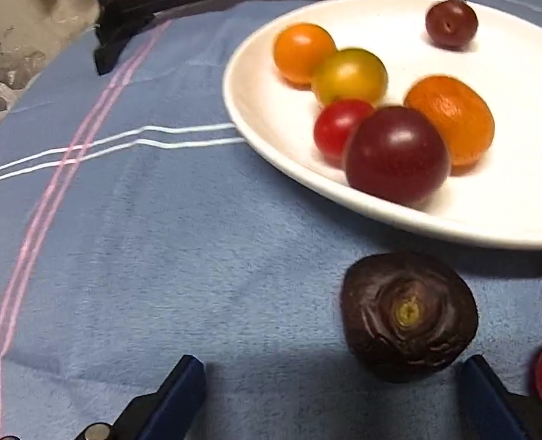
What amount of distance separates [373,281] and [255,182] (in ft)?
0.272

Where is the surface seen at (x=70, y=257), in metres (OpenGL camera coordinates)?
(-0.104, -0.015, -0.163)

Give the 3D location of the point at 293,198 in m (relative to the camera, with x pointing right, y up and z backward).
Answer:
(0.010, 0.010, -0.160)

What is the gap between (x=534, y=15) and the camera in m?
0.301

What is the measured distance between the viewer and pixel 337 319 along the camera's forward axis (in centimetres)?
12.2

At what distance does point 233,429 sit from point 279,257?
68mm

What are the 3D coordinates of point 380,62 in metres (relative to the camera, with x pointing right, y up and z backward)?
(0.051, 0.080, -0.161)

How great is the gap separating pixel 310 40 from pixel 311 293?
0.142 m

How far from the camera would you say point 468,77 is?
0.660ft

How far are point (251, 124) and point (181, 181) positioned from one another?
0.166 feet

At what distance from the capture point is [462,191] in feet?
0.462

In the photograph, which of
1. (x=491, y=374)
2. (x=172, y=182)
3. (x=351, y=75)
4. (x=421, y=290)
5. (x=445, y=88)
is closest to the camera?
(x=491, y=374)

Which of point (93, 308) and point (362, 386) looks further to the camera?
point (93, 308)

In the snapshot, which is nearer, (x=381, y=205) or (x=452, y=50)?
(x=381, y=205)

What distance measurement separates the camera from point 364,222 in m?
0.146

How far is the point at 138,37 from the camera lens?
347 millimetres

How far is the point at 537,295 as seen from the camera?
0.363 ft

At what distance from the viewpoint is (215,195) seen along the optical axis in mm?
169

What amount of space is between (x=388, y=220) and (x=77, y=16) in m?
1.287

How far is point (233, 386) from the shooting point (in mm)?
113

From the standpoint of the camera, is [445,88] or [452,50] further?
[452,50]

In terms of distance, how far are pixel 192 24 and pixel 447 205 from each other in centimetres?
32.2

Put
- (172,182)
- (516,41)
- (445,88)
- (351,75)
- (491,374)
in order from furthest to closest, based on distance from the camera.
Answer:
(516,41) > (172,182) > (351,75) > (445,88) > (491,374)
